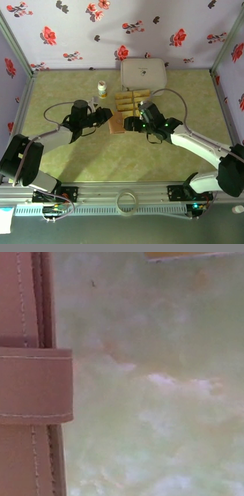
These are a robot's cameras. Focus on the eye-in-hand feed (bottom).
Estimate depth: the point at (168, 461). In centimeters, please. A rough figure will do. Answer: 24
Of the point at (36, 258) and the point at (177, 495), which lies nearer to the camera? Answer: point at (36, 258)
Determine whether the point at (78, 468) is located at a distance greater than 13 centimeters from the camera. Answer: Yes.
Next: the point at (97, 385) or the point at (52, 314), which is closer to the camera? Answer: point at (52, 314)
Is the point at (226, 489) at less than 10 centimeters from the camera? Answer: No.
